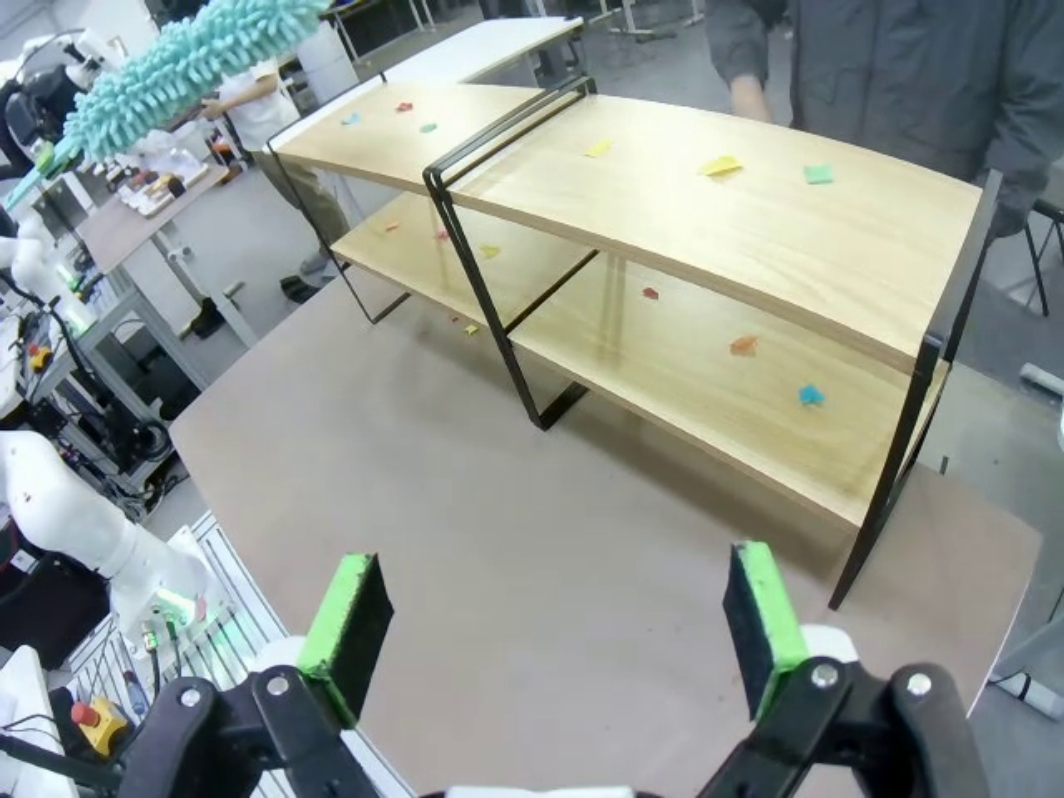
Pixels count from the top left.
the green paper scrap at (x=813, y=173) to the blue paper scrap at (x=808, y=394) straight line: 0.189 metres
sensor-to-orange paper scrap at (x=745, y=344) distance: 0.528 metres
